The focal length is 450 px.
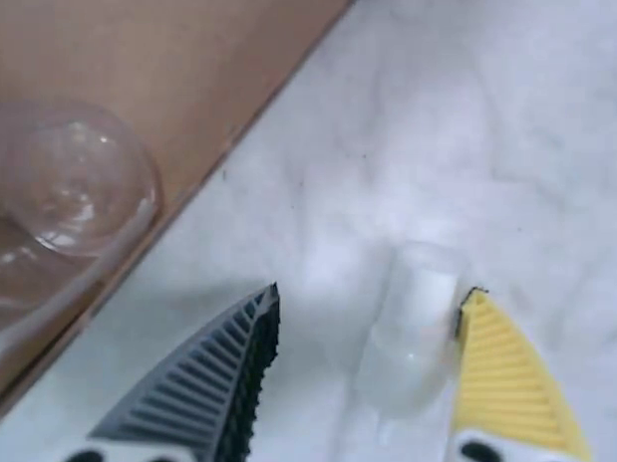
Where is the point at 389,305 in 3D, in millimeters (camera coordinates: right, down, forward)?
(23, 21, 129)

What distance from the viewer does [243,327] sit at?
111 millimetres

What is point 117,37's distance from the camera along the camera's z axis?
0.11 m

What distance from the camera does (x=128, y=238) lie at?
0.411 ft

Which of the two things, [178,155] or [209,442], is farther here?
[178,155]

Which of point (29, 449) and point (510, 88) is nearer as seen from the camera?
point (510, 88)

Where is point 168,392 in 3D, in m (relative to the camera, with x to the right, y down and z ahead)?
(-0.028, 0.032, 0.090)

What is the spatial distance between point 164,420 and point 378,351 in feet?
0.22

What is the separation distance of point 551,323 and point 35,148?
0.493ft

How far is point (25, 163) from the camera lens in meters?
0.12

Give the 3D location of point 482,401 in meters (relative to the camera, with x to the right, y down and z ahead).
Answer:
(0.034, 0.033, 0.087)

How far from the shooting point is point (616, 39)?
0.340 feet

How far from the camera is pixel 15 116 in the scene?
0.378 ft

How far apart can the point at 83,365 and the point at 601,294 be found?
0.526 feet

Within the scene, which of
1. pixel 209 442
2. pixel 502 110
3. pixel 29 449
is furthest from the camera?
pixel 29 449

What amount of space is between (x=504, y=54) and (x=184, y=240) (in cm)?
9.6

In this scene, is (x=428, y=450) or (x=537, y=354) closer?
(x=537, y=354)

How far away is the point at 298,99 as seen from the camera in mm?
113

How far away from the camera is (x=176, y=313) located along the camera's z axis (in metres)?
0.14

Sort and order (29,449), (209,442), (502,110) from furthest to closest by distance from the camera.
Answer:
(29,449) > (502,110) > (209,442)

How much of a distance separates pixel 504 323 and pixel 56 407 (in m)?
0.15

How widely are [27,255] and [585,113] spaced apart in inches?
5.82

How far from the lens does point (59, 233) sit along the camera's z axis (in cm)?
12.5
